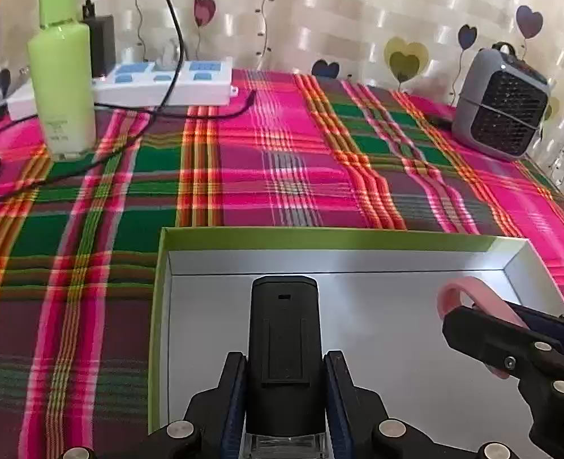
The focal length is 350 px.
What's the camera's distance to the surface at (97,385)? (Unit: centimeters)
About 13.0 centimeters from the camera.
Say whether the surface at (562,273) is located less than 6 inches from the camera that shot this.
nope
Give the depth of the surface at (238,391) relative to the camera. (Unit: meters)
0.093 meters from the camera.
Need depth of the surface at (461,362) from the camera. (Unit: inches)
6.6 inches from the camera.
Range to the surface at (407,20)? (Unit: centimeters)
About 43.6 centimeters.
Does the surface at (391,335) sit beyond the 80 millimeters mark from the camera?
yep
